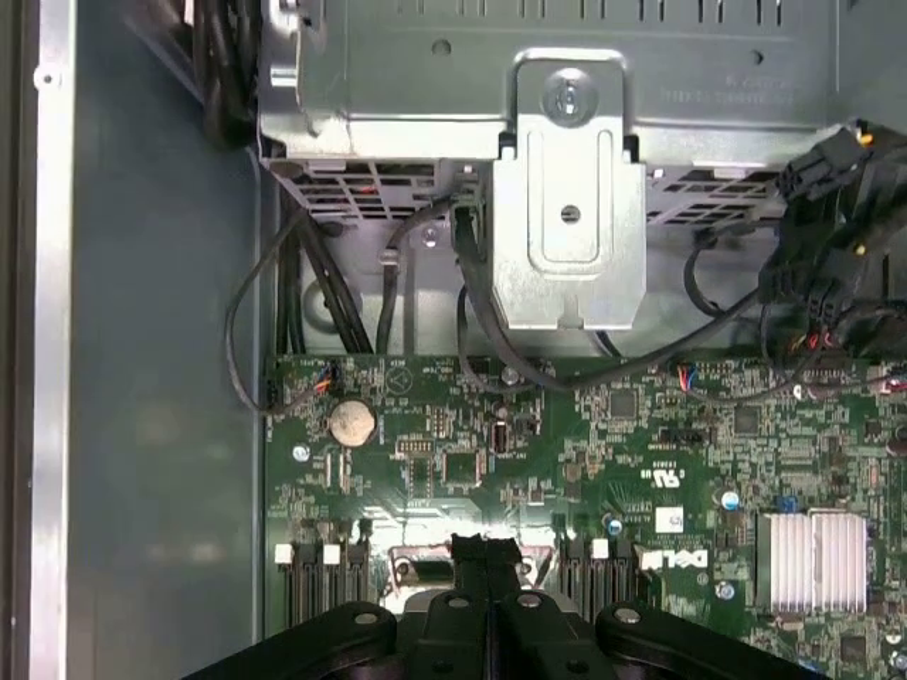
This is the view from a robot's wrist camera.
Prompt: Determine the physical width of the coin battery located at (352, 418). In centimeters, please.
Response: The true width of the coin battery located at (352, 418) is 2.0 cm.

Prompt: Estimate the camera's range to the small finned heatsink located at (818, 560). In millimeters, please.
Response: The small finned heatsink located at (818, 560) appears at a camera distance of 251 mm.

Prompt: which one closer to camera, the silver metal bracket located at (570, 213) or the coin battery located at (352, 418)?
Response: Between the coin battery located at (352, 418) and the silver metal bracket located at (570, 213), the nearer to the camera turns out to be the silver metal bracket.

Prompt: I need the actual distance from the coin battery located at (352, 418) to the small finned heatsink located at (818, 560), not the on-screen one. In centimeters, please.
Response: Measured point to point, the coin battery located at (352, 418) and the small finned heatsink located at (818, 560) are 22.0 cm apart.

